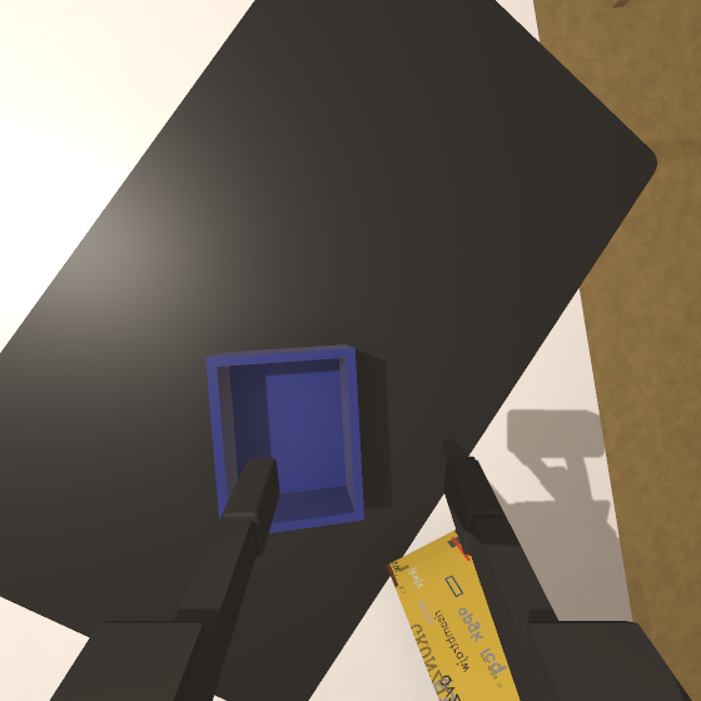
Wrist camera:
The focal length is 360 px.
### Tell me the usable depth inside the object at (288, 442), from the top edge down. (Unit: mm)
47 millimeters

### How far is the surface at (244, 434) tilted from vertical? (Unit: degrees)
90°

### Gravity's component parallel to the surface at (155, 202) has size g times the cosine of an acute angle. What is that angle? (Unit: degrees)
90°

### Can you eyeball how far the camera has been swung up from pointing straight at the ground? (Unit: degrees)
10°

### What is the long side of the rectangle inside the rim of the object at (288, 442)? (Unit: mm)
119 millimeters

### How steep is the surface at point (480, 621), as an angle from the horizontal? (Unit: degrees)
90°

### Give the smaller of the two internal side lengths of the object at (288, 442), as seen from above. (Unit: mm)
92 millimeters

